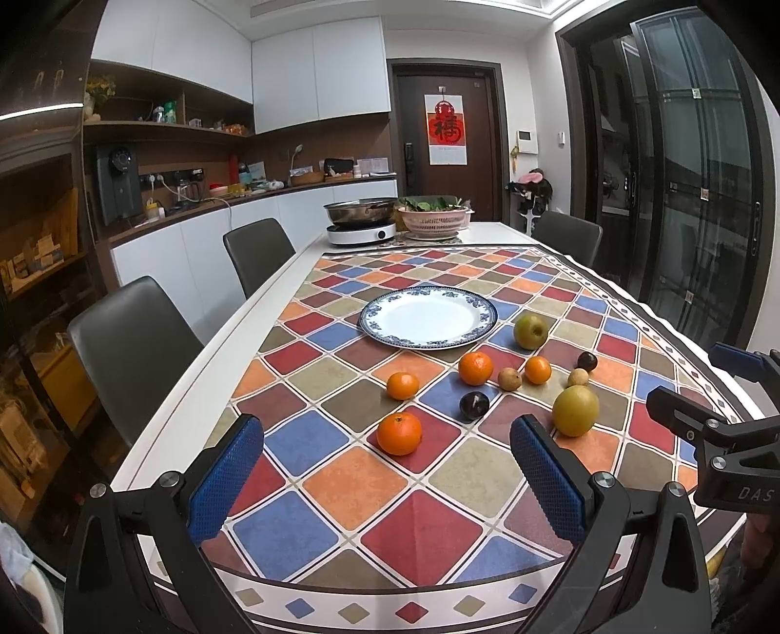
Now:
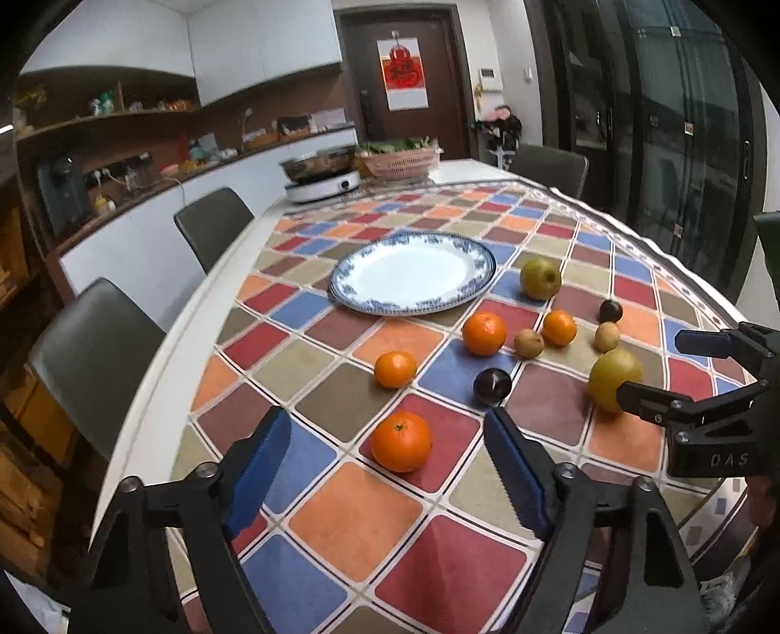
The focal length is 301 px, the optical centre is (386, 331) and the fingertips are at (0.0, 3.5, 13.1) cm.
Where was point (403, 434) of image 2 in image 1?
[401, 425]
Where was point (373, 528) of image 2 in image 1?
[367, 494]
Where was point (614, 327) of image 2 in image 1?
[585, 373]
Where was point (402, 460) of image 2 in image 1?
[397, 445]
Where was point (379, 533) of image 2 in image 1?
[371, 497]
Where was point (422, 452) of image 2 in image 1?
[413, 442]
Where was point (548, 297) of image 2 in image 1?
[536, 347]
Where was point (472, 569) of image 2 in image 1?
[439, 533]
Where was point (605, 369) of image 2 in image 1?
[565, 401]
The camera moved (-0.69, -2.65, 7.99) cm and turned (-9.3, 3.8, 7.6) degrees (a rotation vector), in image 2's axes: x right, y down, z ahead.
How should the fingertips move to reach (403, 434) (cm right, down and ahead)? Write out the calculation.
Same point in image 1: (401, 425)
Lens distortion: small
Corrected for the turn = (401, 425) rotated by (9.3, -3.8, -7.6) degrees = (390, 372)
Disparity in y = 372 − 434 = -62 px
Pixels from centre = 372 − 331 = 41 px
Depth = (focal length × move down − pixels from centre × move ahead) / disparity = (301 × (-2.65) − 41 × 7.99) / (-62) = (-797.65 − 327.59) / (-62) = -1125.24 / (-62) = 18.1 cm
Right of the camera ≈ 1.1 cm
Down from the camera ≈ 6.5 cm
Offset = (right, down, depth) − fingertips = (1.1, 6.5, 18.1) − (0.0, 3.5, 13.1) = (1.1, 3.0, 5.0) cm
Between the fingers? no
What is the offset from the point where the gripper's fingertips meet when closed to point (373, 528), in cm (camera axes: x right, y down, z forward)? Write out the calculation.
Same point in image 1: (367, 494)
Lens distortion: too large to triangulate
Depth ≈ 16.0 cm
Right of the camera ≈ -0.8 cm
Down from the camera ≈ 12.4 cm
Offset = (right, down, depth) − fingertips = (-0.8, 12.4, 16.0) − (0.0, 3.5, 13.1) = (-0.8, 8.9, 2.9) cm
Between the fingers? no
